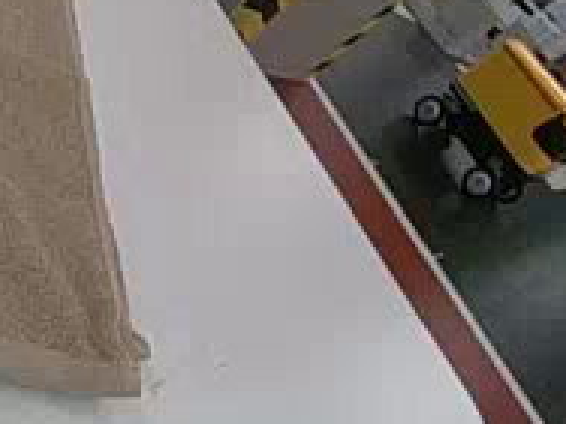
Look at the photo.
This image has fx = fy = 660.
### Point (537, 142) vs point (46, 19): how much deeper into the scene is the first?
About 349.5 cm further away.

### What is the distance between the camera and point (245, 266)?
Somewhere near 43.6 cm.

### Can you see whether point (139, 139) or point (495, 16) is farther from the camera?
Looks like point (495, 16).

